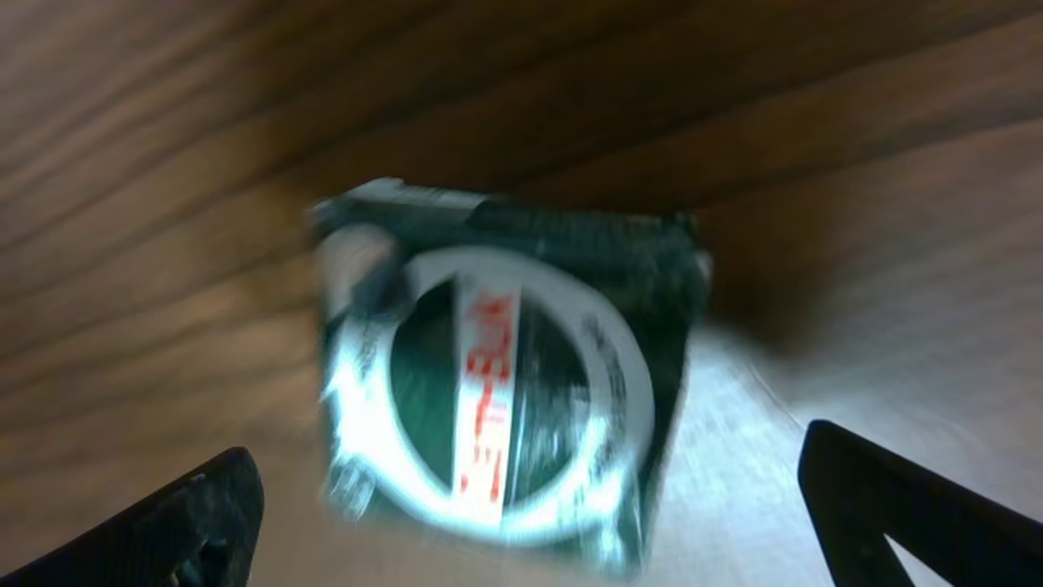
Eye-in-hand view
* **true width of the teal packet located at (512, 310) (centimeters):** 6.3
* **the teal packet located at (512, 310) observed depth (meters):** 0.086
